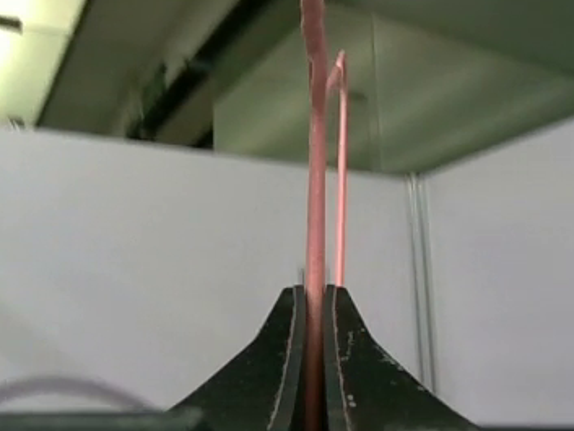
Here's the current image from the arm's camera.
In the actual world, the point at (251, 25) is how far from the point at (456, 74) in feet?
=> about 6.1 feet
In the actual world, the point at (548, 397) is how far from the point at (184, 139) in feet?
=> about 10.5 feet
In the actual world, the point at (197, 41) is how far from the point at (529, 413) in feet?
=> about 10.4 feet
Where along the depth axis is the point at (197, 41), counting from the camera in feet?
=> about 12.2 feet
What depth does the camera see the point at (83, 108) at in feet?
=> about 14.5 feet
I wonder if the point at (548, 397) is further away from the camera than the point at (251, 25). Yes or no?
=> no
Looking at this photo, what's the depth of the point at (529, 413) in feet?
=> about 3.1 feet
